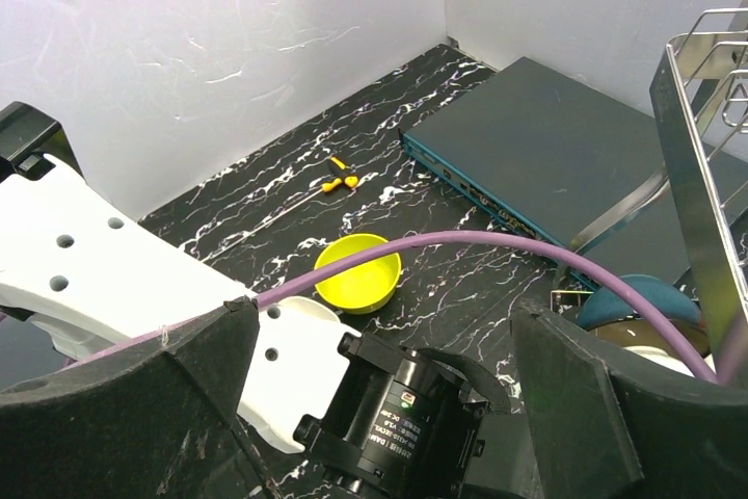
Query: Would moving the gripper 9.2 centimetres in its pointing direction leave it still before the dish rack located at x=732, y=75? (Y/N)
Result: Y.
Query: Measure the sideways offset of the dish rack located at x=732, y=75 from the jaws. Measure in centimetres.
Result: Right 20.8 centimetres.
